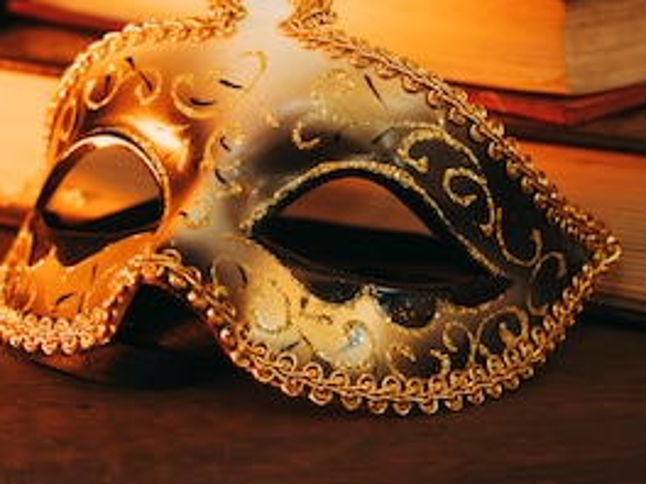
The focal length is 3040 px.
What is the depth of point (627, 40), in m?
0.862
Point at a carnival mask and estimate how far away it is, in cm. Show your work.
Location: (253, 155)
Endpoints: (52, 150), (590, 282)
Apparent span = sqrt((590 - 52)**2 + (282 - 150)**2) = 554 px
Real span ~ 14.1 cm
Depth = focal length * real span / apparent span = 3040 * 14.1 / 554 = 77.4 cm
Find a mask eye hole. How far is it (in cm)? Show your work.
Location: (373, 250)
Endpoints: (265, 213), (500, 294)
Apparent span = sqrt((500 - 265)**2 + (294 - 213)**2) = 249 px
Real span ~ 6.9 cm
Depth = focal length * real span / apparent span = 3040 * 6.9 / 249 = 84.2 cm
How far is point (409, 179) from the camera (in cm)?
76.7
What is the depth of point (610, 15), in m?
0.854
